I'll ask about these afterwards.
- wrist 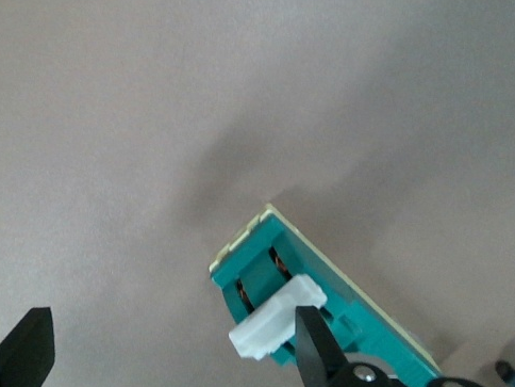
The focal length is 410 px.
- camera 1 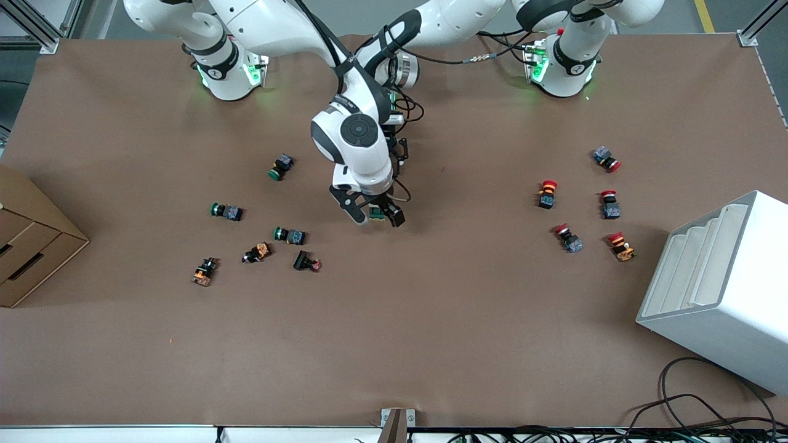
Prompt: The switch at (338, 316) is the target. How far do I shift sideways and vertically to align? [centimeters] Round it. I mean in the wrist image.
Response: Right 7 cm, then down 0 cm.

